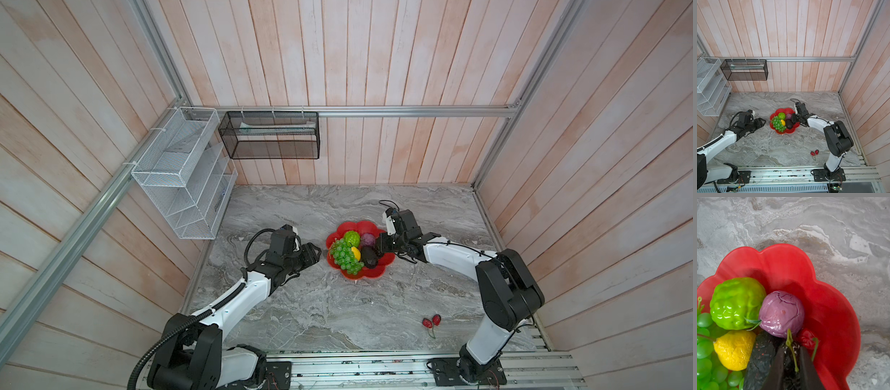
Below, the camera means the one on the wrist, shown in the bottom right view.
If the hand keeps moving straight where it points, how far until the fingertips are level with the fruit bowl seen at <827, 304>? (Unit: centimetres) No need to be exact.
4

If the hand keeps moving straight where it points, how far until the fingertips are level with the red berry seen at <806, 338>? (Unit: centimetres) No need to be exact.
3

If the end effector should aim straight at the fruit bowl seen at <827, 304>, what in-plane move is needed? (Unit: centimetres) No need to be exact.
right: 4, up: 2

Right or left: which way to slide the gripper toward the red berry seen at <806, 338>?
right

